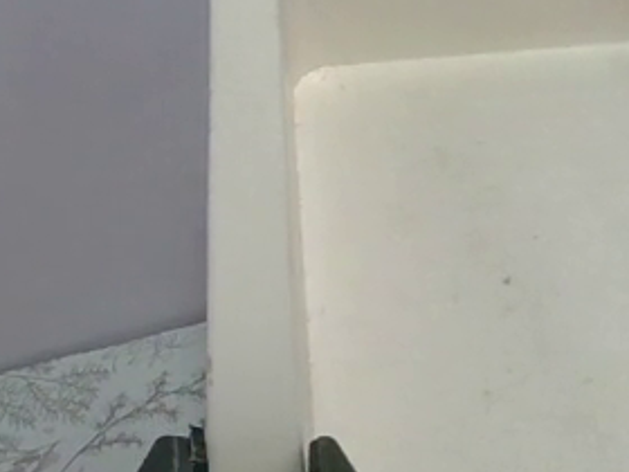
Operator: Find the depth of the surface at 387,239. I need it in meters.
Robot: I'd estimate 0.184 m.
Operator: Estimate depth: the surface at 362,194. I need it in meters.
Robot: Roughly 0.190 m.
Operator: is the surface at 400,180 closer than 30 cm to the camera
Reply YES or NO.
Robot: YES
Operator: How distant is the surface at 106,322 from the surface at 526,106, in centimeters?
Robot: About 38.2 cm.
